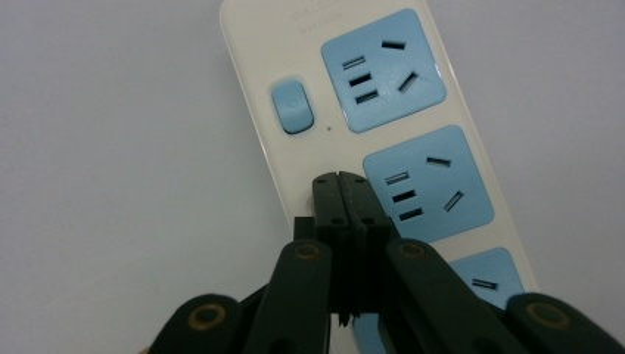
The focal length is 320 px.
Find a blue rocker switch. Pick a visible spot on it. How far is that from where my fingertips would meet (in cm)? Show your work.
Where the fingertips would meet: at (339, 198), depth ≈ 11.4 cm
Blue rocker switch: at (292, 108), depth ≈ 11.1 cm
Ahead = object depth − fingertip depth = 11.1 − 11.4 = -0.3 cm
Right of the fingertips ≈ -1.7 cm
Down from the fingertips ≈ -3.1 cm
Total distance = √(ahead² + right² + down²) = √((-0.3)² + (-1.7)² + (-3.1)²) = 3.5 cm
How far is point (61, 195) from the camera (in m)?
0.158
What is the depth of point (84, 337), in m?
0.155
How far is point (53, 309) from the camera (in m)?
0.157
